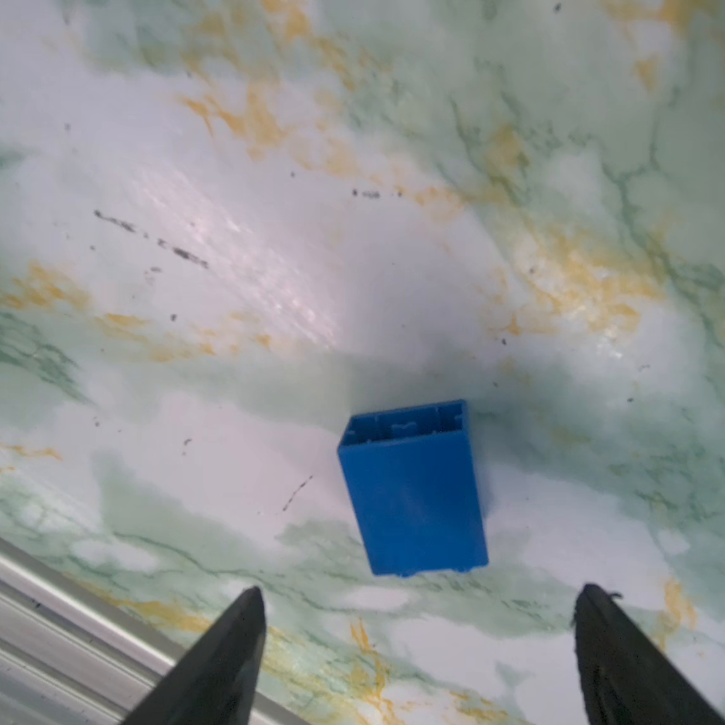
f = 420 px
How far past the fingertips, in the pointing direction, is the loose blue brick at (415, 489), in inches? Roughly 0.7 inches
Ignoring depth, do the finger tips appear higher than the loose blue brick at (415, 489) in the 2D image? No
